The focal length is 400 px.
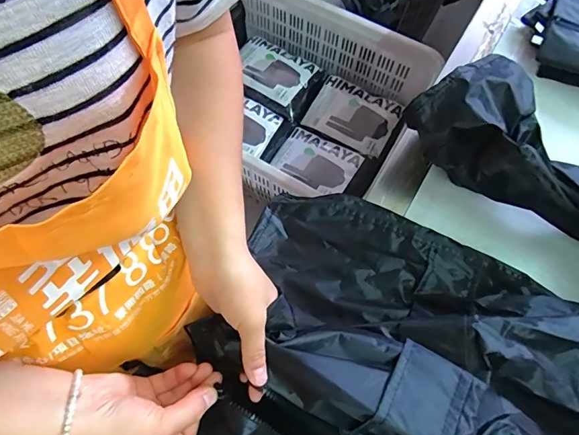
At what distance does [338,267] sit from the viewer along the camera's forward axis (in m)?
0.457

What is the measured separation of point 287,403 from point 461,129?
0.315 meters

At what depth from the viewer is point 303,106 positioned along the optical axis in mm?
1280

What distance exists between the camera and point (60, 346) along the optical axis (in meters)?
0.309

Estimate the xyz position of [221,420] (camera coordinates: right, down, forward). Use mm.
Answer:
(-57, 170, 344)

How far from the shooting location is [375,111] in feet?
4.007

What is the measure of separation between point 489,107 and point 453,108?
3.7 cm

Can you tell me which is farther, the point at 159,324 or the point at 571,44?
the point at 571,44

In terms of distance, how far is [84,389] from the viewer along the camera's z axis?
0.967 ft

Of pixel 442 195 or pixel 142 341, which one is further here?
pixel 442 195

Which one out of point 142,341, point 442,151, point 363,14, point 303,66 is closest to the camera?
point 142,341

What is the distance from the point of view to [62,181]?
8.53 inches

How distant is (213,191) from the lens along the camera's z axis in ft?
1.080

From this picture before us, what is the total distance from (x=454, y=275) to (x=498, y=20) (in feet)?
1.388

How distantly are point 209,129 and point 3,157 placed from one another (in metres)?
0.165

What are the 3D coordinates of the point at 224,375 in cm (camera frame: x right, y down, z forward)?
(-5.6, 13.6, 35.3)

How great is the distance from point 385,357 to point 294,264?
0.150 metres

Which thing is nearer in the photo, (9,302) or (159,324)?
(9,302)

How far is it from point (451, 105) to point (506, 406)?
0.289 m

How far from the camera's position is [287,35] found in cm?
130.1

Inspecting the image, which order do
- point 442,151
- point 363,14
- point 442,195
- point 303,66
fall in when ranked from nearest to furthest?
1. point 442,151
2. point 442,195
3. point 363,14
4. point 303,66

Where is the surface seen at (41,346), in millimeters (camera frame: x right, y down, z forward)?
(-184, 95, 298)

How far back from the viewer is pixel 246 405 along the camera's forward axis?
33.9cm
